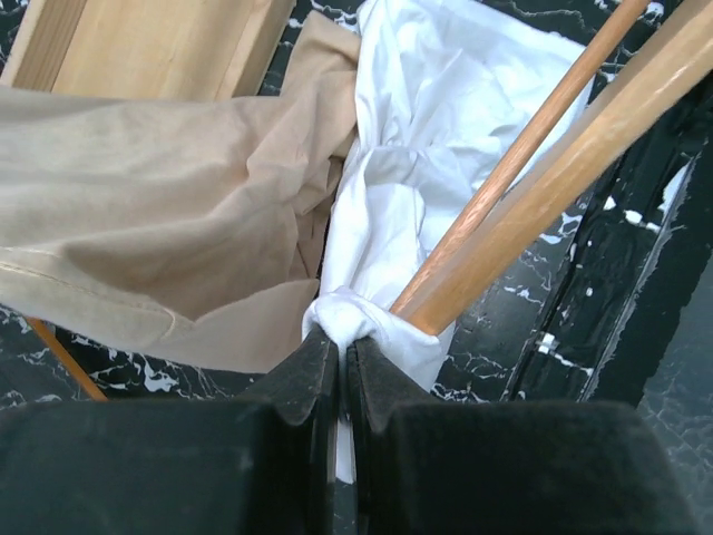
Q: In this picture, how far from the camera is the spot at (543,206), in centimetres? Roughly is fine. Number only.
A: 12
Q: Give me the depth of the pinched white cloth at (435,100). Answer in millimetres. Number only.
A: 437
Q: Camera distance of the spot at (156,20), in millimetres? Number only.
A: 482
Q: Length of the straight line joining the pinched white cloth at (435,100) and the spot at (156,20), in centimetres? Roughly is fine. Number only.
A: 32
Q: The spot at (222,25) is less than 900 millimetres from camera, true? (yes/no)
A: yes
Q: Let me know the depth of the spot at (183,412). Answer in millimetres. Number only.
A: 33
